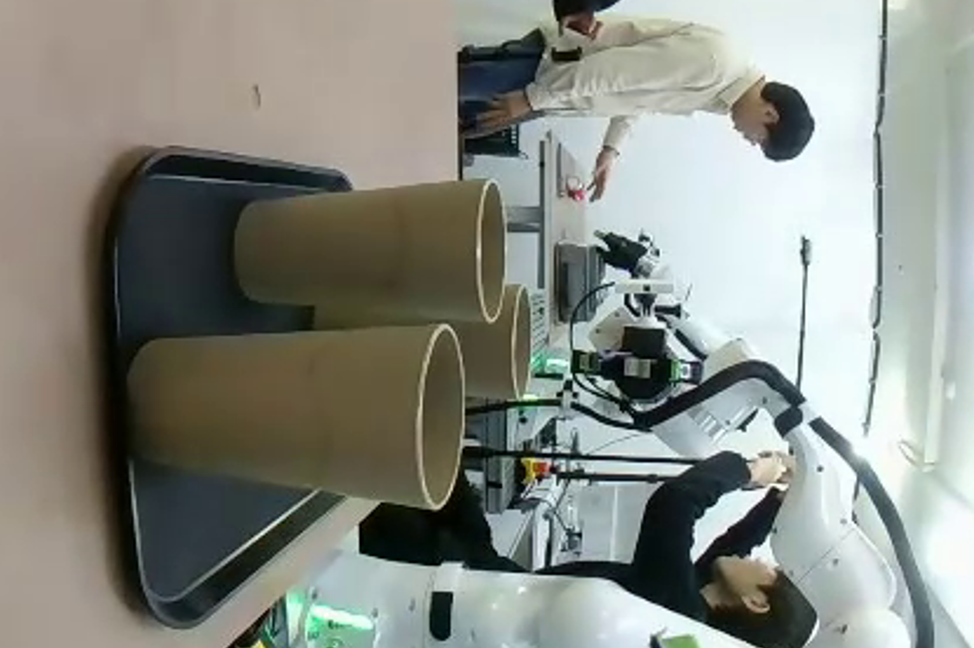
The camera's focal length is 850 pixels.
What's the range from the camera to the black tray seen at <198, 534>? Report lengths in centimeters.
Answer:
Around 48 cm.
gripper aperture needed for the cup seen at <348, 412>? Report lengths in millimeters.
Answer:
About 70 mm, judging by the image.
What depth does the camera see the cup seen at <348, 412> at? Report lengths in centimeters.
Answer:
It's roughly 37 cm from the lens.
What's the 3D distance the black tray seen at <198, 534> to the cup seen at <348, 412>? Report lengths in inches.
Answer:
7 in
